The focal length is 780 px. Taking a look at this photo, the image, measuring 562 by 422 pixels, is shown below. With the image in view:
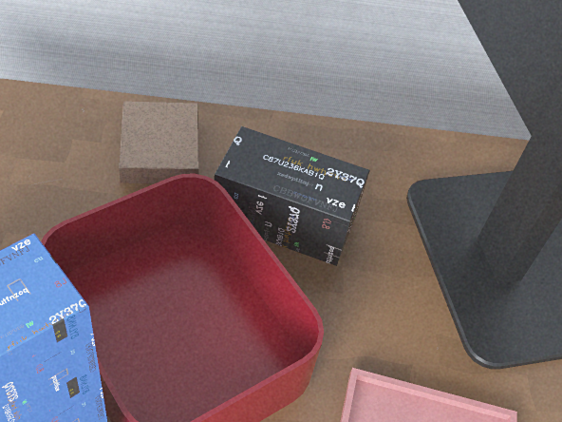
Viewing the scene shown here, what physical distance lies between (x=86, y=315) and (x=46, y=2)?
0.745 meters

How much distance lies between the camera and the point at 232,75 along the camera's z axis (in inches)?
44.29

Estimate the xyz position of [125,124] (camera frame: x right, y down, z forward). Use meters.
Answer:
(-0.160, -0.088, 0.801)

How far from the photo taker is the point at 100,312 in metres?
0.690

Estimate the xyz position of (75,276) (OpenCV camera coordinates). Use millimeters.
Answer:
(-187, 59, 709)

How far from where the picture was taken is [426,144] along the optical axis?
86.7cm

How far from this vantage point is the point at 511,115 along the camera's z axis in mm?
1159

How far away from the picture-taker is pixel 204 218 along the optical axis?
75.0 cm

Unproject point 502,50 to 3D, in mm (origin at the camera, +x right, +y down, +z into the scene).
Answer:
(214, -154, 747)

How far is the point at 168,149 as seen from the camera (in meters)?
0.787

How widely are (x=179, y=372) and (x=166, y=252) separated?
125mm

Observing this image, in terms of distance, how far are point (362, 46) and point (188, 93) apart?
269 mm

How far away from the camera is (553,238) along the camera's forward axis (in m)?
0.791

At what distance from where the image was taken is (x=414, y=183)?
81.6 centimetres

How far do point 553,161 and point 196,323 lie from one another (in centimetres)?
33.5

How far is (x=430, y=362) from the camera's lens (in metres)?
0.699

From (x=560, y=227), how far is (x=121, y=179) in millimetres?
452

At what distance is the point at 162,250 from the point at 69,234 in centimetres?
9.8
